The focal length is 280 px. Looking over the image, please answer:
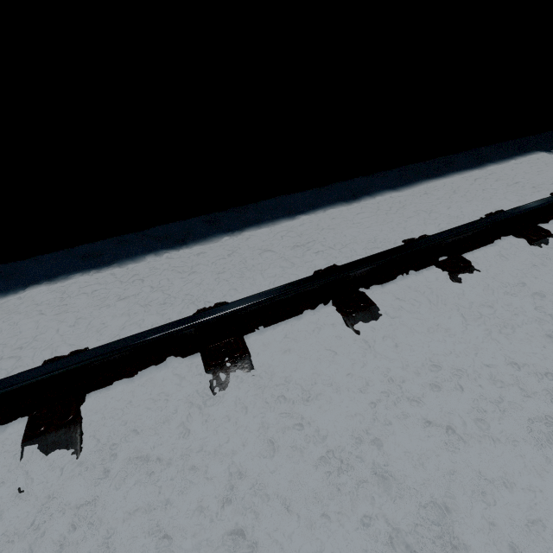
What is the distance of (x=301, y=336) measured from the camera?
162cm

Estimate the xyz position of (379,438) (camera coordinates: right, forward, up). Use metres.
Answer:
(0.45, 1.22, -0.71)

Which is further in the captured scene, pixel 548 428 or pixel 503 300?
pixel 503 300

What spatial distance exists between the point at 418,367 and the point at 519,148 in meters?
4.44

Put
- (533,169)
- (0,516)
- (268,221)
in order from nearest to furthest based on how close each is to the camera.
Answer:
(0,516), (268,221), (533,169)

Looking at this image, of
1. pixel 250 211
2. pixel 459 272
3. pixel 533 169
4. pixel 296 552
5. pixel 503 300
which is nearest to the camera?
pixel 296 552

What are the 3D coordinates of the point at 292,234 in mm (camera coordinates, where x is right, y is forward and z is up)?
(145, 2512, 381)

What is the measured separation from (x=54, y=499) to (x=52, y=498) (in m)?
0.02

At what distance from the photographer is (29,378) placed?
1293 mm

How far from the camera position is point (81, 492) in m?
1.12

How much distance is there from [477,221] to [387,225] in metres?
0.64

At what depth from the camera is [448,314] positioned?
5.44 feet

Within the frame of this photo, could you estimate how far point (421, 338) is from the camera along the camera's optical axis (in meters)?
1.58

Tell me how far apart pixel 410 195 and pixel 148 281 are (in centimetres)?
276

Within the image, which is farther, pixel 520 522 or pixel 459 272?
pixel 459 272

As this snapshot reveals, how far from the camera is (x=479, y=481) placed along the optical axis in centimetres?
106

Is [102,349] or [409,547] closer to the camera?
[409,547]

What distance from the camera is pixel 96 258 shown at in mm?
2533

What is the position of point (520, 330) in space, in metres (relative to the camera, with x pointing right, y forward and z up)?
(1.39, 1.58, -0.31)

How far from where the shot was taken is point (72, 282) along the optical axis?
2.24 m

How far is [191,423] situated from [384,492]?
0.85 metres

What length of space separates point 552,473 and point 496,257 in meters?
1.40

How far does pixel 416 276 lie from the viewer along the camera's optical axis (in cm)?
193
